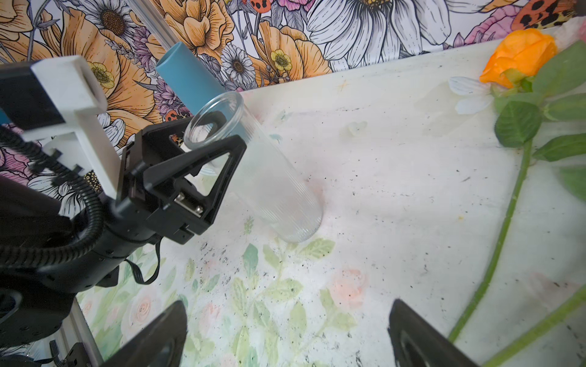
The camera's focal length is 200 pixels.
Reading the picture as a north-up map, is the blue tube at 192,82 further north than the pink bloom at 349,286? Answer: yes
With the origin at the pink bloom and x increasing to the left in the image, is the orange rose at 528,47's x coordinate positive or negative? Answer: negative
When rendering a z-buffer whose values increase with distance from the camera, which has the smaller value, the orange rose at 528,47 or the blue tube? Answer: the orange rose
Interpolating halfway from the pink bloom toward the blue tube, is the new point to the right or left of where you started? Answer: left
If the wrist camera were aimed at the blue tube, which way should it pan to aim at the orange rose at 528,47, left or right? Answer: right
